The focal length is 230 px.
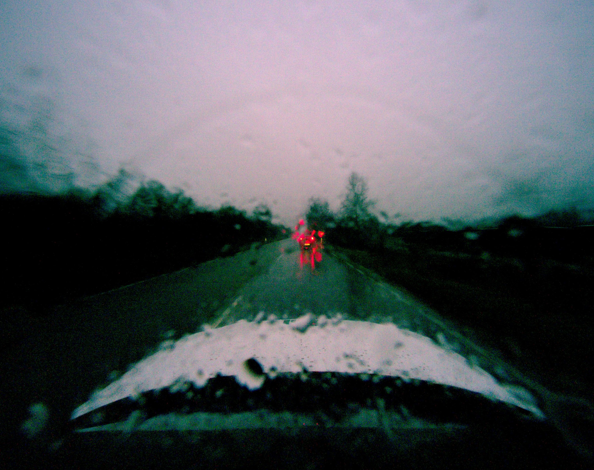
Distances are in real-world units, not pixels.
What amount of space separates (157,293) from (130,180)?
15.7 m

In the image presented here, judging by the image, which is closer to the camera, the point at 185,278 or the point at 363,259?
the point at 185,278

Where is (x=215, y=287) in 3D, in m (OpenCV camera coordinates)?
(-2.36, 1.50, 6.75)

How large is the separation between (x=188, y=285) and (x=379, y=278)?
6129 millimetres

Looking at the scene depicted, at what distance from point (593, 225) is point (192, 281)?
11.2 m

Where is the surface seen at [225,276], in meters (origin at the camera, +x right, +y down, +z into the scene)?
(-2.63, 1.49, 8.50)

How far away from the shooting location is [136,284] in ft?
24.3

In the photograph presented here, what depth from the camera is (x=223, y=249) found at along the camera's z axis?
2374 centimetres

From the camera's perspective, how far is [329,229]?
47913 millimetres

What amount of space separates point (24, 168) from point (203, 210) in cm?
1759

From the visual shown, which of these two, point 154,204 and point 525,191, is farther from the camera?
point 154,204

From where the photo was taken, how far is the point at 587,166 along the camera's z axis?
604cm

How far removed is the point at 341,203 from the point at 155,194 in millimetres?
22932

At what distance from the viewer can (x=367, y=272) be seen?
9231 mm

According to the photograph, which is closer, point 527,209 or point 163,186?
point 527,209

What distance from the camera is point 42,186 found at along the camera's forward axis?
957 centimetres

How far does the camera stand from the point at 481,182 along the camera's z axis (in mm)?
7639

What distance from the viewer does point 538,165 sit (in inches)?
263

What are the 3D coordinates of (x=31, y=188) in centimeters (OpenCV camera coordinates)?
(-1071, -183, 932)

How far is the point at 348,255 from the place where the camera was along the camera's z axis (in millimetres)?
15952

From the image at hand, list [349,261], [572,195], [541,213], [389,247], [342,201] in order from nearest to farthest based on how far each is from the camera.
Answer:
[572,195] → [541,213] → [349,261] → [389,247] → [342,201]

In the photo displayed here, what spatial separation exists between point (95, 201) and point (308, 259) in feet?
53.7

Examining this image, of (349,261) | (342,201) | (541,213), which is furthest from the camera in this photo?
(342,201)
